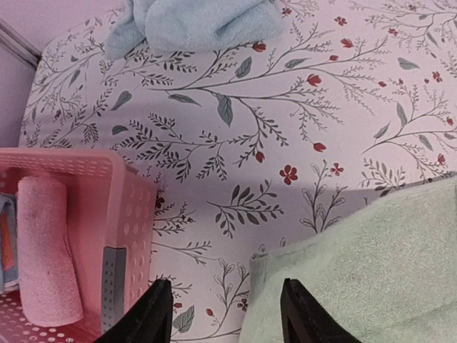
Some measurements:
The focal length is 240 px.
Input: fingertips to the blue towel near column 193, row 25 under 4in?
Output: No.
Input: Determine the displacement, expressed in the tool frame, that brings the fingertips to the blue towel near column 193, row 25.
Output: Left by 1.4in / up by 4.9in / forward by 7.7in.
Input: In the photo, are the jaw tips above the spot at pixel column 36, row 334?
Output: Yes.
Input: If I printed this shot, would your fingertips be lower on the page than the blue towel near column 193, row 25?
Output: Yes.
